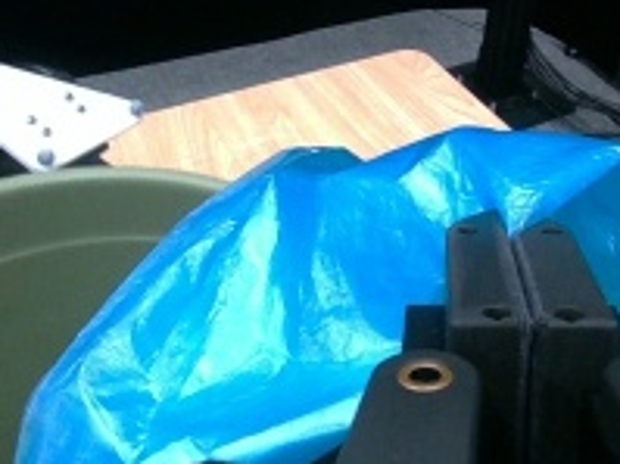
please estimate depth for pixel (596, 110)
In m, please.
It's roughly 1.61 m from the lens.
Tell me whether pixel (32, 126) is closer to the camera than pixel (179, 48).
Yes
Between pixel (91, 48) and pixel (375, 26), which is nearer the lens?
That's pixel (91, 48).
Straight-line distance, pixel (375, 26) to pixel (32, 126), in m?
That's roughly 1.51 m.
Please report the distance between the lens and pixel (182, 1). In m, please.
The depth is 1.47 m.
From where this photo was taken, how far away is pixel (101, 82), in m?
1.51 m from the camera.
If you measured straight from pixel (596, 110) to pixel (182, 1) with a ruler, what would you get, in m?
Just about 1.00 m.
